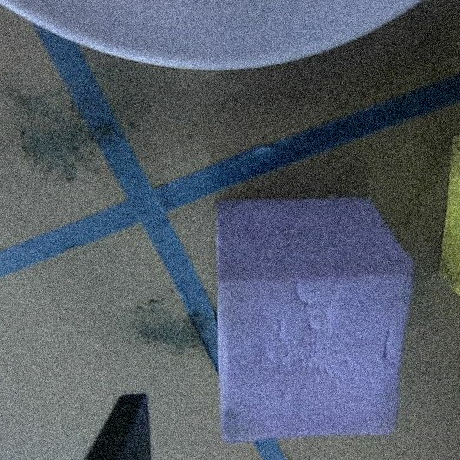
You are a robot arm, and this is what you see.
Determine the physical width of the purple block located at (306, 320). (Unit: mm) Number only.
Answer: 55
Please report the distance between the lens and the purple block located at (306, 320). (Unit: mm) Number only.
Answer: 156
